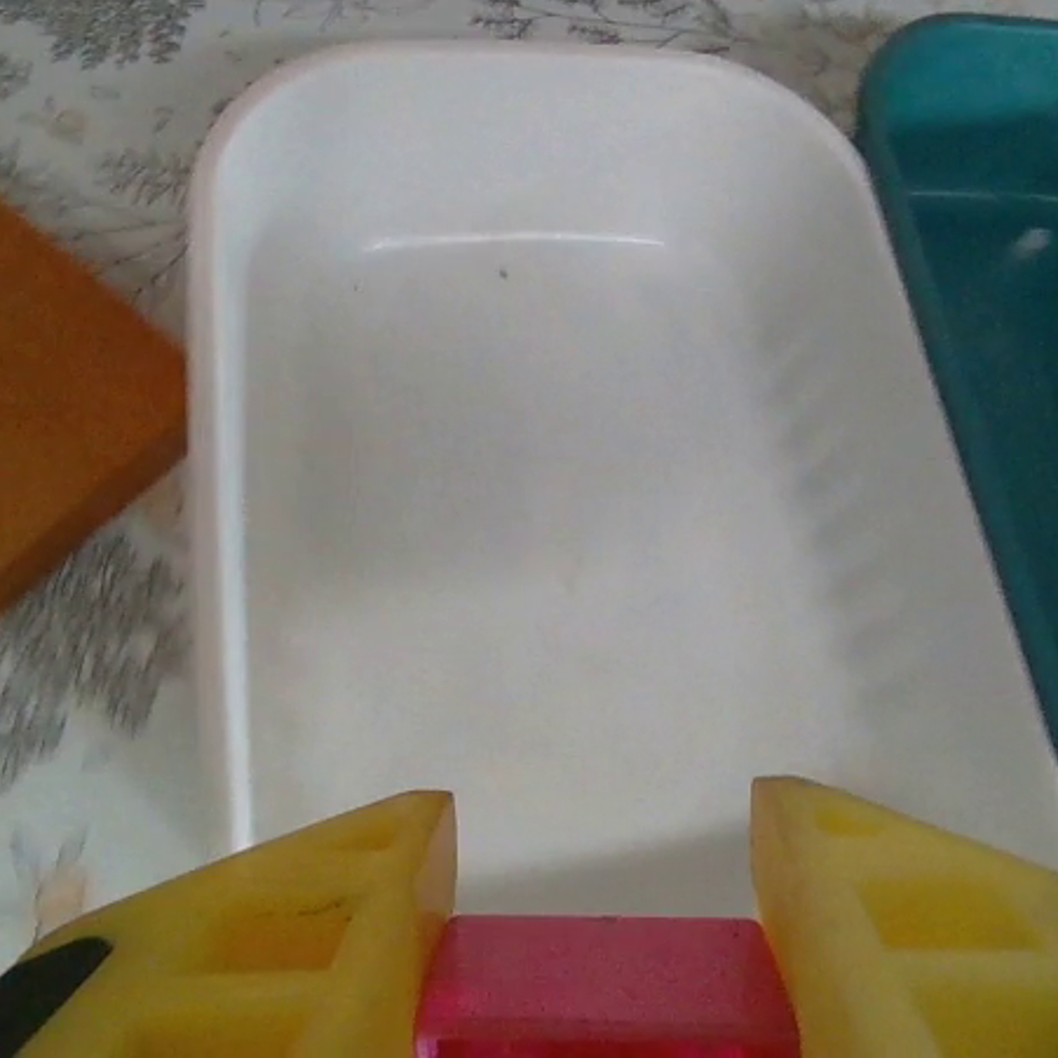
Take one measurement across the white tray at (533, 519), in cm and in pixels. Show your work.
Actual size: about 16.0 cm
Edges: (193, 492), (959, 466)
Apparent size = sqrt((959 - 193)^2 + (492 - 466)^2) = 766 px
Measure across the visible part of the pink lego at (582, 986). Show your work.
Actual size: about 2.9 cm
Edges: (425, 986), (782, 986)
Apparent size = 782 - 425 = 357 px
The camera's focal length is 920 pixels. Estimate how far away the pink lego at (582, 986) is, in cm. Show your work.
Depth = focal length * actual size / apparent size = 920 * 2.9 / 357 = 7.5 cm
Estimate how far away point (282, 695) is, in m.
0.217
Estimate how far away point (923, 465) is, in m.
0.212
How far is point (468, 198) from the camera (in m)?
0.256
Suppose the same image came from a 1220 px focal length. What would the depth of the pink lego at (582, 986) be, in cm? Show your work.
Depth = focal length * actual size / apparent size = 1220 * 2.9 / 357 = 9.9 cm
